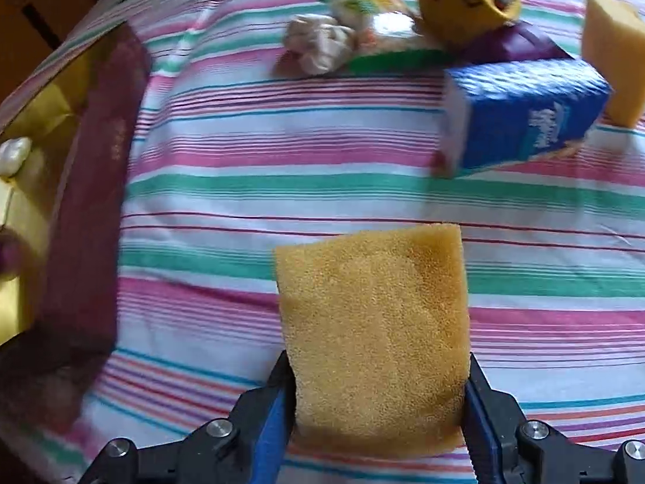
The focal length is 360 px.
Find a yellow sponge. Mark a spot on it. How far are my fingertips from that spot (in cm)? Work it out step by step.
Where the fingertips would meet: pixel (378, 362), depth ≈ 12.9 cm
Yellow sponge: pixel (373, 329), depth ≈ 10.1 cm
Forward = object depth - fingertip depth = 10.1 - 12.9 = -2.8 cm
Right of the fingertips ≈ -0.2 cm
Down from the fingertips ≈ -1.8 cm
Straight-line distance = sqrt(forward^2 + right^2 + down^2) = sqrt((-2.8)^2 + (-0.2)^2 + (-1.8)^2) = 3.3 cm
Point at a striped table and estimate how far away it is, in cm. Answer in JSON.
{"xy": [554, 323], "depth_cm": 13.3}
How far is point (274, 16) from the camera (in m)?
0.235
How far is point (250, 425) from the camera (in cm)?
7.9
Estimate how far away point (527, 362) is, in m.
0.129
